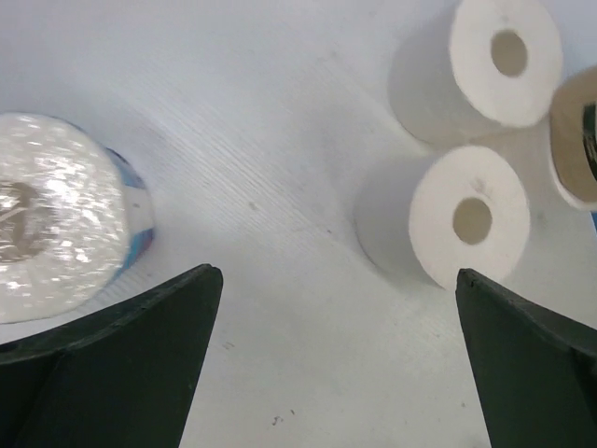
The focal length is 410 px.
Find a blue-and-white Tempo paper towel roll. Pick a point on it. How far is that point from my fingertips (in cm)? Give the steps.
Where the fingertips would meet: pixel (336, 275), depth ≈ 14.9 cm
Blue-and-white Tempo paper towel roll: pixel (57, 221), depth ≈ 20.2 cm
Forward = object depth − fingertip depth = 20.2 − 14.9 = 5.3 cm
Right of the fingertips ≈ -14.3 cm
Down from the fingertips ≈ -2.1 cm
Straight-line distance = √(forward² + right² + down²) = √(5.3² + (-14.3)² + (-2.1)²) = 15.4 cm
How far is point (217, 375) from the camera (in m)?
0.34
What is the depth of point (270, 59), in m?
0.34
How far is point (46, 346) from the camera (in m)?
0.07
